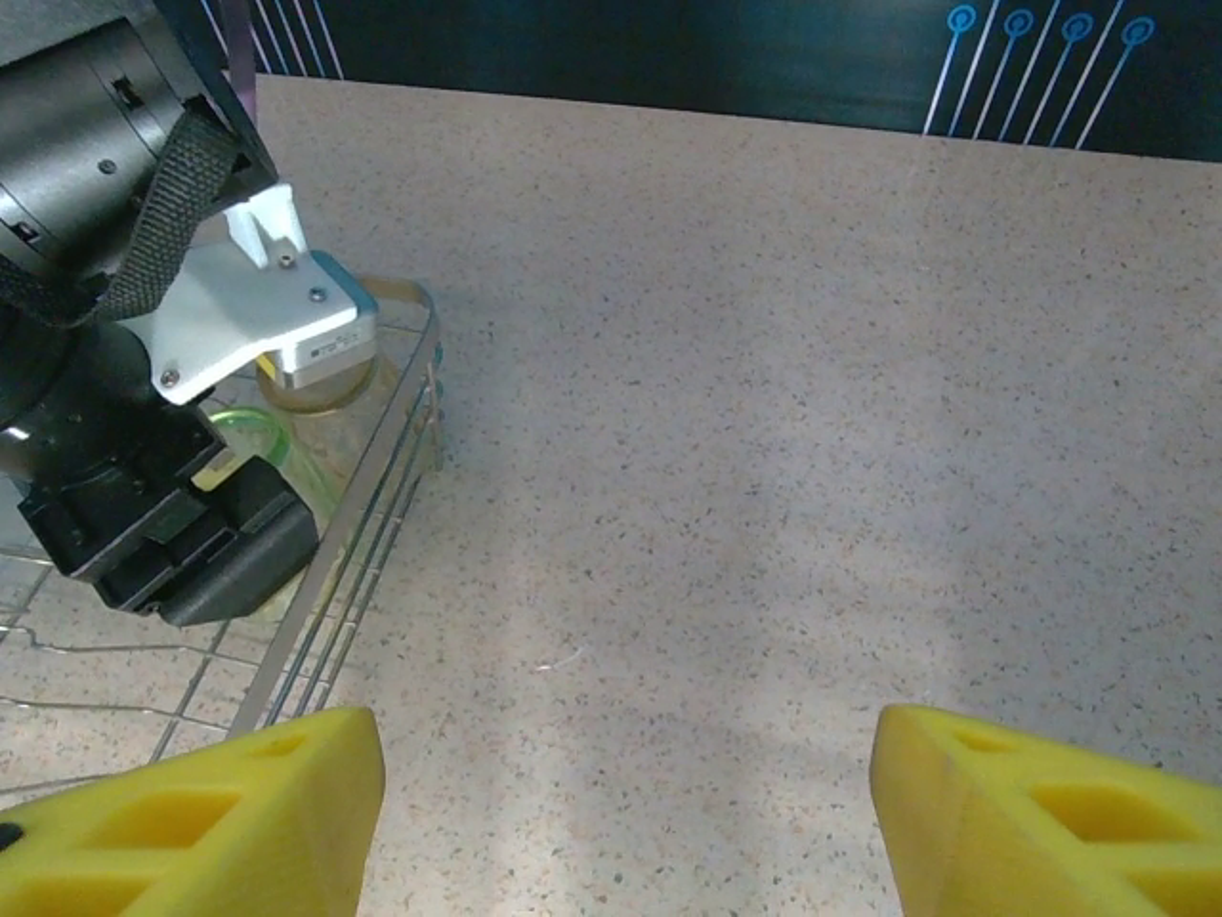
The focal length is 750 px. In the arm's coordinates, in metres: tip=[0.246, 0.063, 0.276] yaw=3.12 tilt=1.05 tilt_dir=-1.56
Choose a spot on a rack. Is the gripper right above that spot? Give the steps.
Rack: at (107, 692)
Spot straight below the gripper: (651, 898)
Offset right in the picture ~ -0.274 m
Offset up in the picture ~ 0.090 m
Picture right, in the arm's axes = (cos(yaw), sin(yaw)) = (cos(3.12), sin(3.12)) = (-1.000, 0.022)
Picture up, in the arm's axes = (-sin(yaw), cos(yaw)) = (-0.022, -1.000)
Move = offset right * picture right + offset up * picture up = -0.274 * (-1.000, 0.022) + 0.090 * (-0.022, -1.000) = (0.272, -0.096) m
Target = tip + move = (0.246, 0.063) + (0.272, -0.096) = (0.518, -0.033) m
Length of the move = sqrt(0.272**2 + (-0.096)**2) = 0.288 m
Lined up (within 0.02 m)? 0.288 >= 0.02, so no
